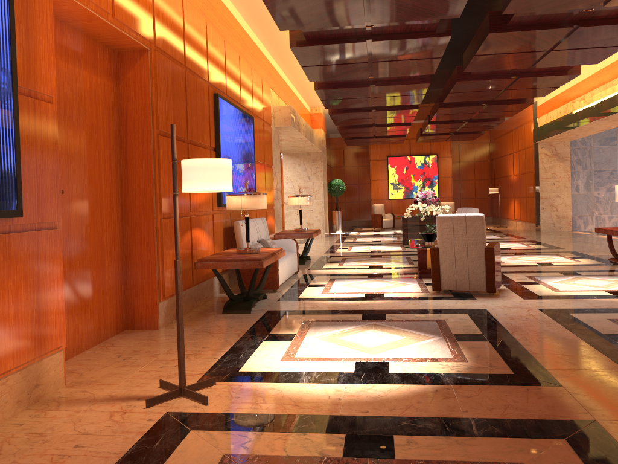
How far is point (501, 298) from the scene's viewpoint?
6.03 metres

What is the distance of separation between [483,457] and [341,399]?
958mm

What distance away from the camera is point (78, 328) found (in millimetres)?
4292

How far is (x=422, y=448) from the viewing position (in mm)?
2487

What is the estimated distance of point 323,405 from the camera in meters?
3.06

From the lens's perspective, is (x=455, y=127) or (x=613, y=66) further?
(x=455, y=127)

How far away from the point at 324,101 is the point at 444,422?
30.3ft

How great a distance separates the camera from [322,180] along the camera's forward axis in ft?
56.4

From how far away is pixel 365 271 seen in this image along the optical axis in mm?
8685

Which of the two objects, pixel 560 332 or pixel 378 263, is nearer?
pixel 560 332

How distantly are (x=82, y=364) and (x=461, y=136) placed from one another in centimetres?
1679

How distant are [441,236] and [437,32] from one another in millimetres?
2762

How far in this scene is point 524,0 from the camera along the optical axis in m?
5.85

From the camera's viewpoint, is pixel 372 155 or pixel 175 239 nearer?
pixel 175 239

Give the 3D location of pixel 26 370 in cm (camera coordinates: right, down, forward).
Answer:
(-167, 95, 317)

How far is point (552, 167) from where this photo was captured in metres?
16.3

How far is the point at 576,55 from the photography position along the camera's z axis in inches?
326

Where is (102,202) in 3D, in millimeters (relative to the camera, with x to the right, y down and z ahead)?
(-1824, -75, 4734)

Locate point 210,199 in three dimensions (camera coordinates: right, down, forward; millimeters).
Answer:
(-1213, -141, 6576)

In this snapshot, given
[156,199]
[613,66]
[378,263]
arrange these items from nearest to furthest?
1. [156,199]
2. [378,263]
3. [613,66]

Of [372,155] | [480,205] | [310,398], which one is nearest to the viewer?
[310,398]

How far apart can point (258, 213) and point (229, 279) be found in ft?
6.28

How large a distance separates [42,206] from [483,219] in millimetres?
4592
